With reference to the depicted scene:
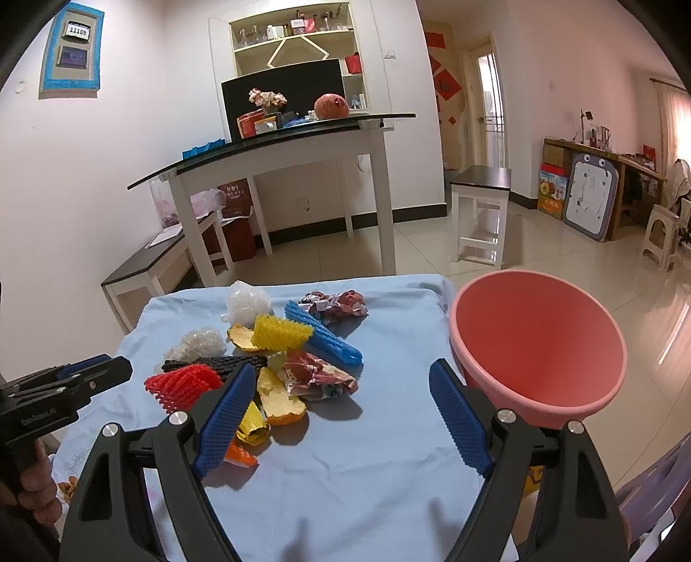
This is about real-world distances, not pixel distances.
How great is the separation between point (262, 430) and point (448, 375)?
0.171 m

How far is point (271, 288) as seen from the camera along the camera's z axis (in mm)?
394

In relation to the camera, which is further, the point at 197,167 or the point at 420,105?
the point at 420,105

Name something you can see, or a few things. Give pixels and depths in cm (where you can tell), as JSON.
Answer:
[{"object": "pink basin", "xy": [536, 342], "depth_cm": 30.6}, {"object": "blue net", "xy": [324, 337]}]

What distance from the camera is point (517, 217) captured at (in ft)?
6.155

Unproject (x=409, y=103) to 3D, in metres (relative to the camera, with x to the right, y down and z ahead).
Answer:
(0.476, -1.377, 1.527)

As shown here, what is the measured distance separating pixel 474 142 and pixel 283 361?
3.463 meters

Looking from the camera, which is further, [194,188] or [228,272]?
[228,272]

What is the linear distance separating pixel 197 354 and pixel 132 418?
0.410 ft

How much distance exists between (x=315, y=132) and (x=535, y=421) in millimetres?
732

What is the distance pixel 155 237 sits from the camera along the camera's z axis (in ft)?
3.908

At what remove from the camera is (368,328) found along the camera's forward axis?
306mm

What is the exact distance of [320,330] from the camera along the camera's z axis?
0.788 ft

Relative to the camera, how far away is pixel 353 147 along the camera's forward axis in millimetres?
649

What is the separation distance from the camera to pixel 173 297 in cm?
42.5

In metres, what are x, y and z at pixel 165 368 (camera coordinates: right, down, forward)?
(-0.180, 0.076, 0.218)

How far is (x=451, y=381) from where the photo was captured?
0.291 feet

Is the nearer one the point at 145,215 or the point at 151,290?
the point at 151,290
